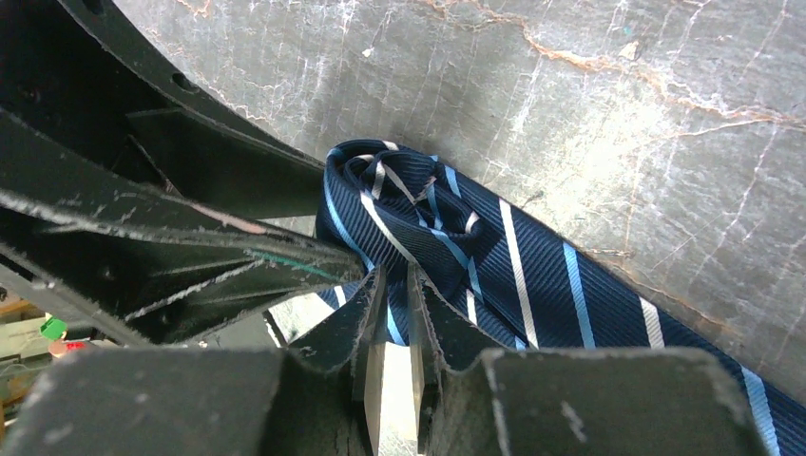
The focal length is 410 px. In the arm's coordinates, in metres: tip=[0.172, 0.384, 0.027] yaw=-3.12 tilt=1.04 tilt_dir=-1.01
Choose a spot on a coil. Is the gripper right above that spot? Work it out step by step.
Coil: pixel (390, 203)
Where the gripper would land: (396, 275)
Offset right in the image: about -0.002 m
Offset up in the image: about 0.026 m
Image right, in the arm's axes = (cos(yaw), sin(yaw)) = (cos(-3.12), sin(-3.12)) = (-1.000, -0.022)
Image up, in the arm's axes = (-sin(yaw), cos(yaw)) = (0.022, -1.000)
Move = offset right * image right + offset up * image up = -0.002 * (-1.000, -0.022) + 0.026 * (0.022, -1.000) = (0.003, -0.026) m
New position = tip + move = (0.172, 0.384) + (0.003, -0.026) = (0.175, 0.358) m
Distance to move = sqrt(0.003^2 + (-0.026)^2) = 0.026 m
Lined up (within 0.02 m)? 0.026 >= 0.02, so no
